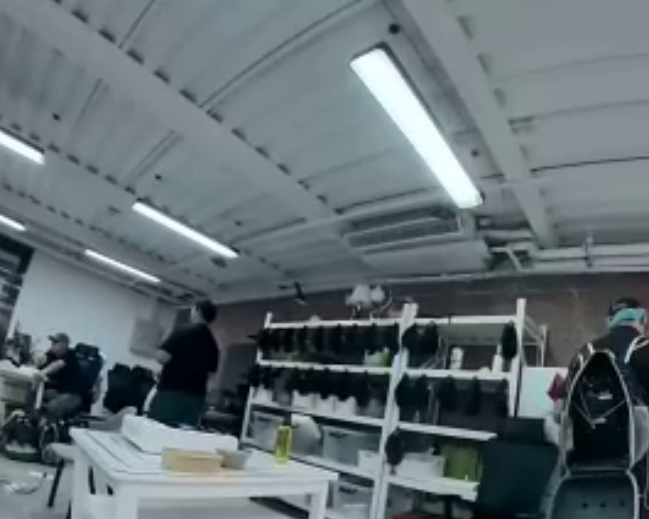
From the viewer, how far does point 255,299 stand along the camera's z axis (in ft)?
18.18

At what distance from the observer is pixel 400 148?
8.958 feet

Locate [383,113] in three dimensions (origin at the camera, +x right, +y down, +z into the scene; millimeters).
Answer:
(336, -969, 2505)

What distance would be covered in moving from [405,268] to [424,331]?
113.0 cm

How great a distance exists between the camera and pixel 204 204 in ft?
14.47

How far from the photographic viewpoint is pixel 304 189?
355.6cm

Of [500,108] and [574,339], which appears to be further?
[574,339]

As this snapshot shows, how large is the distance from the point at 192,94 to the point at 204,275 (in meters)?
3.49

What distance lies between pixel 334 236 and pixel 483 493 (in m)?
2.82

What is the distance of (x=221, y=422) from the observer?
4.56 metres

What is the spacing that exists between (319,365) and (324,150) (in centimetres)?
181.3

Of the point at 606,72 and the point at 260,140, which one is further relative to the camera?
the point at 260,140

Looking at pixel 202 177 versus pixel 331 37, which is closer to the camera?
pixel 331 37

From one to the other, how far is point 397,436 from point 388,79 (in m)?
2.27

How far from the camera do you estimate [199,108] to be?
2946mm

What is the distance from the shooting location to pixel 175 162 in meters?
3.75

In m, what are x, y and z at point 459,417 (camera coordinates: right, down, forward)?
(0.926, 1.141, 2.403)

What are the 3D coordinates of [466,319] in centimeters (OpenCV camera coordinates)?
(99.1, 40.8, 250.5)

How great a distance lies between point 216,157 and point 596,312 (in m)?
3.49

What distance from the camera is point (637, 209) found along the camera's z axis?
2.21m

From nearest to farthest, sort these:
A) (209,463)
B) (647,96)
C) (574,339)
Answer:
1. (209,463)
2. (647,96)
3. (574,339)

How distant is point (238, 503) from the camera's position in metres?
1.40

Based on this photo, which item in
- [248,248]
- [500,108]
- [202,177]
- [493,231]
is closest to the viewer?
[500,108]
